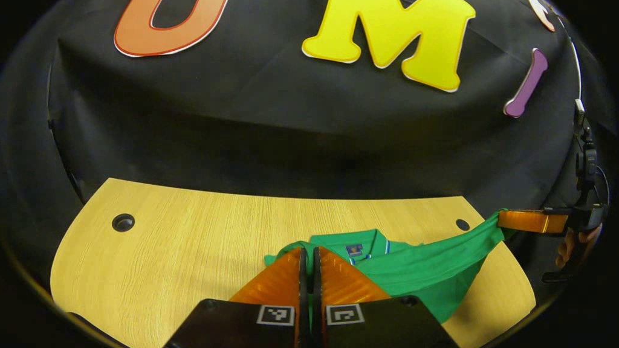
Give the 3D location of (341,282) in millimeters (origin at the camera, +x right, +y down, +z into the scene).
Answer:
(18, 70, 93)

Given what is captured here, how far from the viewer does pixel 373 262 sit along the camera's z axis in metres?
0.240

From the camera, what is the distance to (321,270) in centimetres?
10.8

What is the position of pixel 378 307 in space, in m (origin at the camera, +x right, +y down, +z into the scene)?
(0.029, 0.066, 0.061)

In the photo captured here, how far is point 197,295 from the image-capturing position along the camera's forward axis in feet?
0.600

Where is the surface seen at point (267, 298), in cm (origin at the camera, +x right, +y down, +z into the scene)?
(-2.1, 7.1, 7.6)

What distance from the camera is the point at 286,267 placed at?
4.40 inches

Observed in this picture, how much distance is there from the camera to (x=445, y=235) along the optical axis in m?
0.341

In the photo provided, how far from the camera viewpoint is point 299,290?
0.087 m

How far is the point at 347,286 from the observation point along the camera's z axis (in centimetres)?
8.8

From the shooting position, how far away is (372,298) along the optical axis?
0.073m

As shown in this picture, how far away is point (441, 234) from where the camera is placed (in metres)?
0.343
